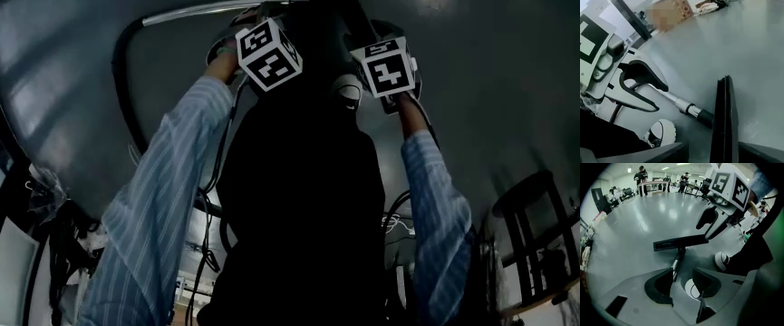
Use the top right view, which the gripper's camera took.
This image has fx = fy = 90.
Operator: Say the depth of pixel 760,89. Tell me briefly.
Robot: 0.198 m from the camera.
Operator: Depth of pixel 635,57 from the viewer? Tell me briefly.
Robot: Pixel 635,57 sits about 0.181 m away.
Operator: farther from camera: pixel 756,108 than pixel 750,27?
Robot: No.
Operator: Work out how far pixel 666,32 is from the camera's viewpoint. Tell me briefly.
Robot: It's 1.468 m away.
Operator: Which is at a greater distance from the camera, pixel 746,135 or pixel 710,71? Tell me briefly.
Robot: Pixel 710,71, by depth.
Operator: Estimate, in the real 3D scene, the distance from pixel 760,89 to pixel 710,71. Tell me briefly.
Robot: About 0.216 m, straight-line.
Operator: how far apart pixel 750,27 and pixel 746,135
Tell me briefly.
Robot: Somewhere around 0.636 m.
